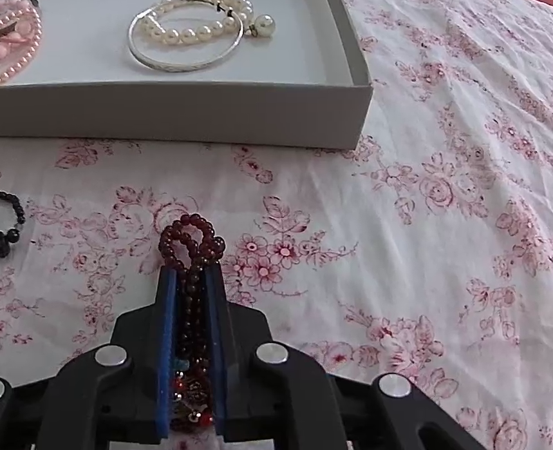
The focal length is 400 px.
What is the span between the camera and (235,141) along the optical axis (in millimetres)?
167

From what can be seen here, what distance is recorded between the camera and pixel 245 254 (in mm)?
143

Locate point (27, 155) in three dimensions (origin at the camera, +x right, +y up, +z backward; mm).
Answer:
(-115, 31, -157)

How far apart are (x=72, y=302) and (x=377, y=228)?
0.12m

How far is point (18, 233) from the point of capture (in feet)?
0.43

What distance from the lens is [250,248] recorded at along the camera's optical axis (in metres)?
0.14

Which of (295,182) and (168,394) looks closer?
(168,394)

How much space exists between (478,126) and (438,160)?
44 mm

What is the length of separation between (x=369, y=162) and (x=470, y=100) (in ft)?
0.31

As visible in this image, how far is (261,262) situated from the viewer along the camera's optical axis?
0.465 ft

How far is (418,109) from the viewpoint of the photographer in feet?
0.65

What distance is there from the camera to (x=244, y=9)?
226mm

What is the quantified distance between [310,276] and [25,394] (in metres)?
0.10

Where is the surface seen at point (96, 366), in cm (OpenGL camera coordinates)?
(-3.3, -2.8, -6.8)

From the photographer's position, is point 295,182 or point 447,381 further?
point 295,182

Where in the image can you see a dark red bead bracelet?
(191, 238)

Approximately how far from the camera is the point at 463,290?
0.14 m

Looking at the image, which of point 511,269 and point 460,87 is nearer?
point 511,269
